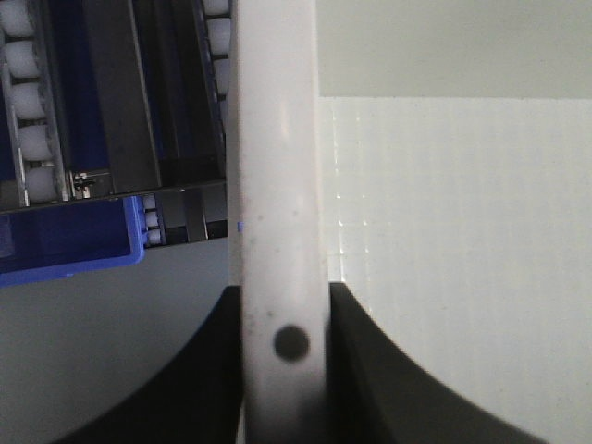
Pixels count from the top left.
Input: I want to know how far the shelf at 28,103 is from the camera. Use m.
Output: Roughly 0.363 m
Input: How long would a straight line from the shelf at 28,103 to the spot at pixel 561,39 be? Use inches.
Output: Roughly 14.6 in
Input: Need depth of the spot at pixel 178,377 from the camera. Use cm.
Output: Roughly 7.7 cm
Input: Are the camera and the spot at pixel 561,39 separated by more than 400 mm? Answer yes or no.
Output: No
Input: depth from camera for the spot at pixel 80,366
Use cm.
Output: Roughly 101.8 cm
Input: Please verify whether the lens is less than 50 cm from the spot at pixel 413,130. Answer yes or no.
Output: Yes
